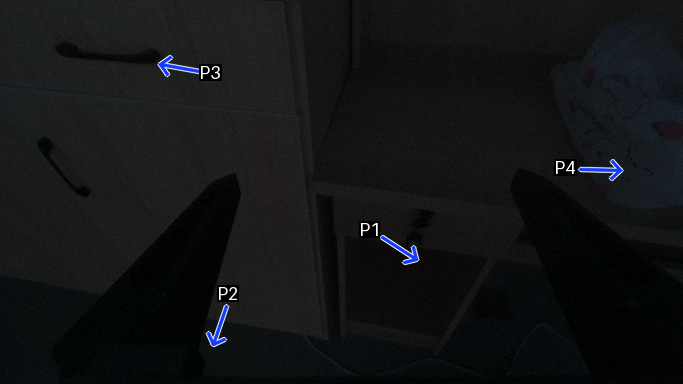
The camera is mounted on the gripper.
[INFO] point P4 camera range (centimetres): 42.5
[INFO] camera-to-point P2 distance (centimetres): 95.9
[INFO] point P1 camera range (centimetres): 99.4
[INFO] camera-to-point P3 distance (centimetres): 37.4
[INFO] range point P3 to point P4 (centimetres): 55.8
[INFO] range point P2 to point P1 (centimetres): 61.5
